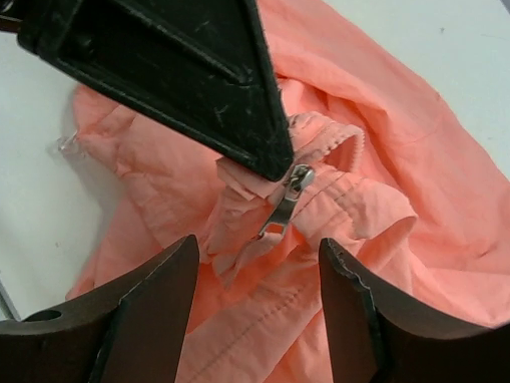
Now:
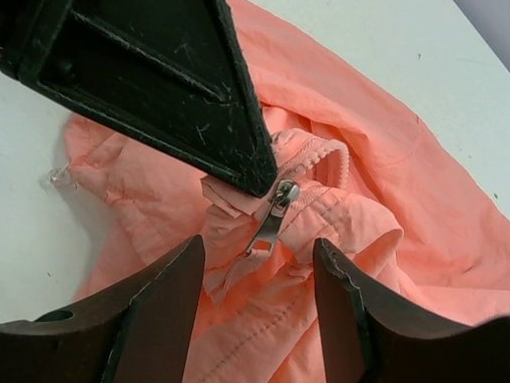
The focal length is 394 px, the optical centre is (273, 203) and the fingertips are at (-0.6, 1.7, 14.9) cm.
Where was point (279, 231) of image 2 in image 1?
[292, 215]
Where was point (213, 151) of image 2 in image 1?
[231, 134]
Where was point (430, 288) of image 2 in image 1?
[443, 271]
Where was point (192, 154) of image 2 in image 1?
[210, 136]
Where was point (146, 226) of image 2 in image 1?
[158, 201]
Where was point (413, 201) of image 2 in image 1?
[430, 181]
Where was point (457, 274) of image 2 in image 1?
[472, 258]
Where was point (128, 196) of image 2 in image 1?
[139, 169]
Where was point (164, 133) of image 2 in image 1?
[182, 114]
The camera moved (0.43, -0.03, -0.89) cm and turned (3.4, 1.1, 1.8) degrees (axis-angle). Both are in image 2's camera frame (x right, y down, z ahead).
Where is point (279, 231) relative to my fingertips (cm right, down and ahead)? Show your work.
Same point in image 1: (292, 215)
Lens distortion: small
Corrected for the turn = (292, 215) rotated by (-3.4, -1.1, -1.8) degrees = (285, 238)
Parallax in y = 238 - 231 = 7 px, too small to triangulate
Estimated depth ≈ 15.6 cm
Right of the camera = (x - centre x) * depth / focal length = (279 - 273) * 15.6 / 394 = 0.2 cm
Down from the camera = (y - centre y) * depth / focal length = (231 - 203) * 15.6 / 394 = 1.1 cm
From the fingertips = (right, down, depth) - fingertips = (0.2, 1.1, 15.6) - (-0.6, 1.7, 14.9) = (0.8, -0.6, 0.7) cm
If I closed now, would that point be between the fingertips? maybe
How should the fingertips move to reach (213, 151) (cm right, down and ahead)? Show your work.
Same point in image 1: (231, 134)
Lens distortion: too large to triangulate
Estimated depth ≈ 13.5 cm
Right of the camera = (x - centre x) * depth / focal length = (213 - 273) * 13.5 / 394 = -2.1 cm
Down from the camera = (y - centre y) * depth / focal length = (151 - 203) * 13.5 / 394 = -1.8 cm
From the fingertips = (right, down, depth) - fingertips = (-2.1, -1.8, 13.5) - (-0.6, 1.7, 14.9) = (-1.5, -3.5, -1.4) cm
If I closed now, would that point be between the fingertips? no
